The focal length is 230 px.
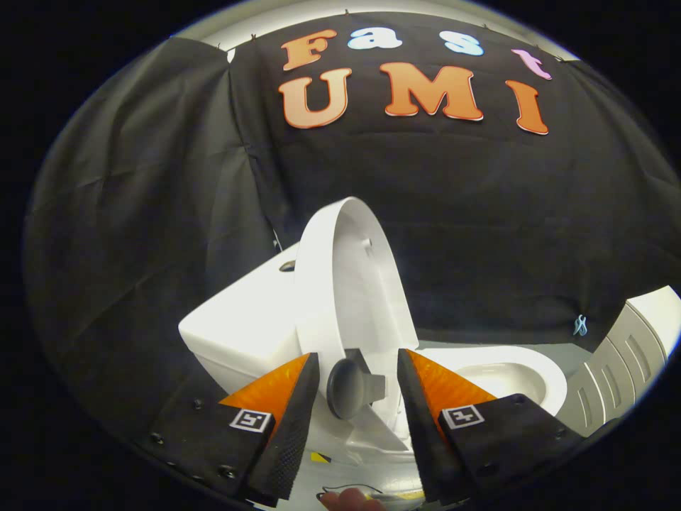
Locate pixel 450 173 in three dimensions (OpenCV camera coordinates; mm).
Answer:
(435, -385, 807)

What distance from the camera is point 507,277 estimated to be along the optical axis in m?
0.865

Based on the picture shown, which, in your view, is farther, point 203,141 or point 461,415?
point 203,141

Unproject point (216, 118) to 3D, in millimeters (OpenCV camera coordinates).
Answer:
(-621, -766, 817)

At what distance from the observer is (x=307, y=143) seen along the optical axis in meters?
0.942

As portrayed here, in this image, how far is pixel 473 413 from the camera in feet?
0.196

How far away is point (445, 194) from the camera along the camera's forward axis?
0.846 meters

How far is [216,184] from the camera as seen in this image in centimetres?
89.3

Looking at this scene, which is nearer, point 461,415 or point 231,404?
point 461,415

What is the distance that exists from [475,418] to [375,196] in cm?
96.4

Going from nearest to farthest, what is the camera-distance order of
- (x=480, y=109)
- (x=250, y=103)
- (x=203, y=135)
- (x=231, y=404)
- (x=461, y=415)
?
(x=461, y=415), (x=231, y=404), (x=480, y=109), (x=203, y=135), (x=250, y=103)

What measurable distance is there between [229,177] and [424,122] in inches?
35.13

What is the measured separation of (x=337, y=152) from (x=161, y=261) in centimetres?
89.1

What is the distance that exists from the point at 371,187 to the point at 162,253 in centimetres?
90.9

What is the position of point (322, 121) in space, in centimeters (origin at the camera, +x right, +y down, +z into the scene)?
(-9.4, -69.0, 88.2)

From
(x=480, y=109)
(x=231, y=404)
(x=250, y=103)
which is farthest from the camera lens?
(x=250, y=103)

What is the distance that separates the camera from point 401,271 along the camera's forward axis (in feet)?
3.404

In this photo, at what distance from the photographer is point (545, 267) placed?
0.777m

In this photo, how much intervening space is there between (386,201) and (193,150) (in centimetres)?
90.7

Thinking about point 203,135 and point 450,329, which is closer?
point 203,135

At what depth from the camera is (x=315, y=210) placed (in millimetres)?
1065

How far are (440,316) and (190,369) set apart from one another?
1235 mm

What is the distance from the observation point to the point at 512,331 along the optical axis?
92.7 centimetres
